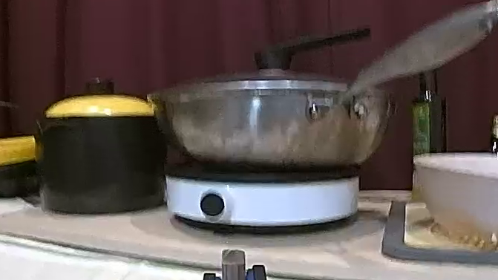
Query: Jaw opening for the white round appliance?
Result: about 0.059 metres
Query: Tell me the actual length of the white round appliance.
Result: about 0.235 metres
Query: Distance, the white round appliance located at (205,197) to the white bowl located at (489,200)?
Result: about 0.292 metres
Query: Between the white round appliance and the white bowl, which is at greater depth?
Result: the white round appliance
